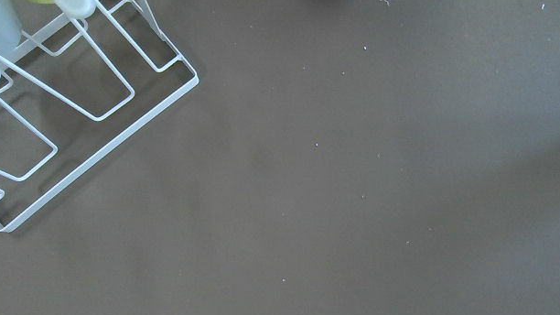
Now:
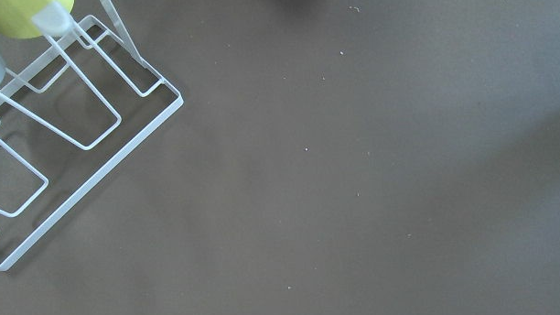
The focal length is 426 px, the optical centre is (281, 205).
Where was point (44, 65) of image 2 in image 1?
[59, 27]
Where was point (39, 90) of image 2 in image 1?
[54, 53]
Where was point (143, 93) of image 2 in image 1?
[158, 69]
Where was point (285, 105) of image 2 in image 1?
[300, 97]
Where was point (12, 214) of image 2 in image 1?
[19, 178]
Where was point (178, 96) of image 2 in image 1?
[194, 75]
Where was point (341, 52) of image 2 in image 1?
[365, 47]
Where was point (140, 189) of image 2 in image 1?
[147, 166]
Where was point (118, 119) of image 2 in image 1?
[131, 93]
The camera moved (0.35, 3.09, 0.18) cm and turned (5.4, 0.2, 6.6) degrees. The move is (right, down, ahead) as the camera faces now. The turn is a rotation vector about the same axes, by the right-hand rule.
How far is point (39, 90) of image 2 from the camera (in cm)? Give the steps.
Same point in image 1: (54, 53)
Lens distortion: small
Without the rotation = (54, 53) rotated by (-5.4, -0.2, -6.6) degrees = (45, 123)
Shift in y = 123 - 90 = 33 px
Pixels from centre = 123 - 205 = -82 px
Depth = (focal length * move down - pixels from centre * move ahead) / shift = (426 * 3.09 - (-82) * 0.18) / 33 = (1316.34 - (-14.76)) / 33 = 1331.1 / 33 = 40.3 cm
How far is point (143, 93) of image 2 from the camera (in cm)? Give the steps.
Same point in image 1: (158, 69)
Lens distortion: small
Without the rotation = (158, 69) rotated by (-5.4, -0.2, -6.6) degrees = (147, 126)
Shift in y = 126 - 93 = 33 px
Pixels from centre = 126 - 205 = -79 px
Depth = (focal length * move down - pixels from centre * move ahead) / shift = (426 * 3.09 - (-79) * 0.18) / 33 = (1316.34 - (-14.22)) / 33 = 1330.56 / 33 = 40.3 cm
